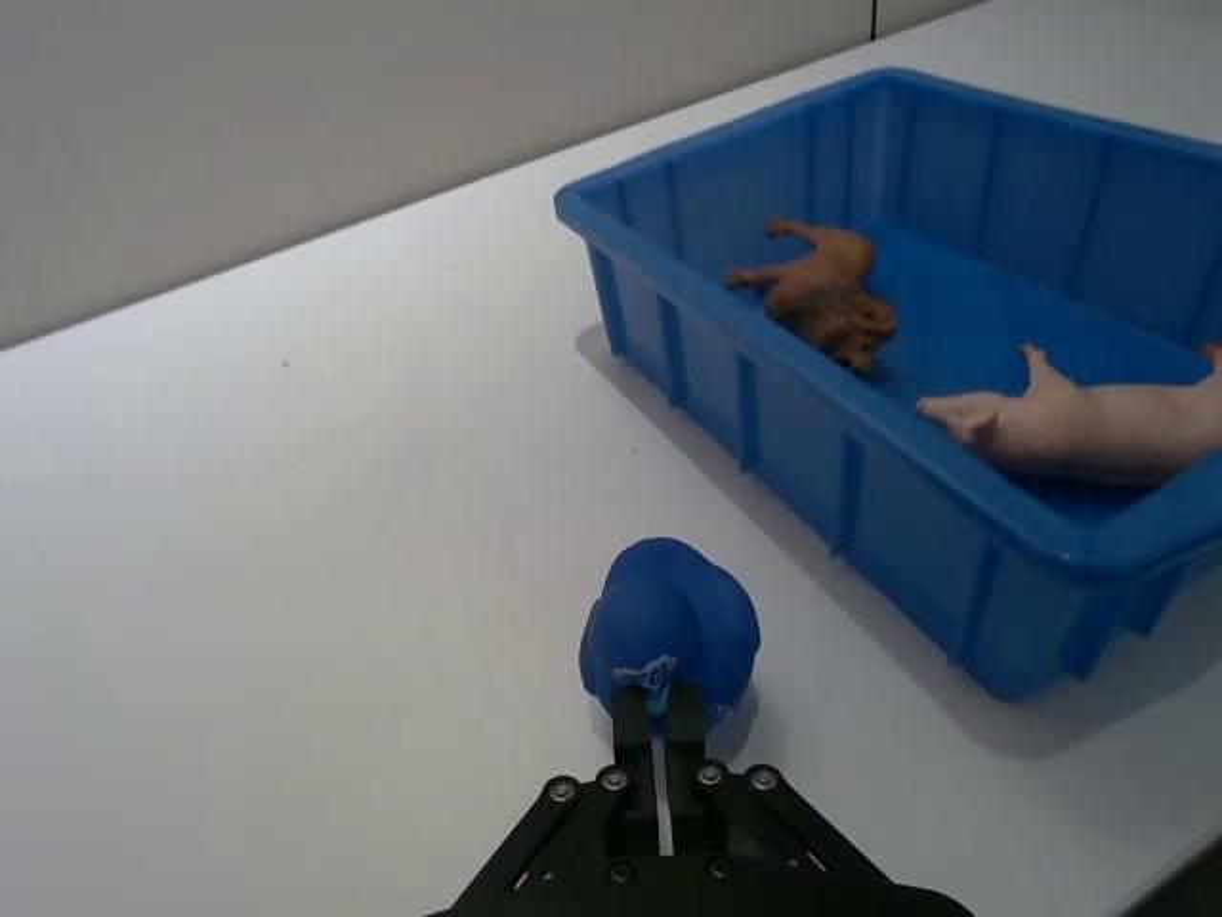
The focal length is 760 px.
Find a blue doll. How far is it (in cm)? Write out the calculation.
Position in the image: (671, 627)
Edge pixels: (591, 613), (757, 652)
Apparent span = √((757 − 591)² + (652 − 613)²) = 171 px
Physical span ≈ 4.1 cm
Distance = focal length × physical span / apparent span = 760 × 4.1 / 171 = 18.2 cm
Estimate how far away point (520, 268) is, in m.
0.385
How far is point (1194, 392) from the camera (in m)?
0.212
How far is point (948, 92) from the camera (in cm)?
30.8
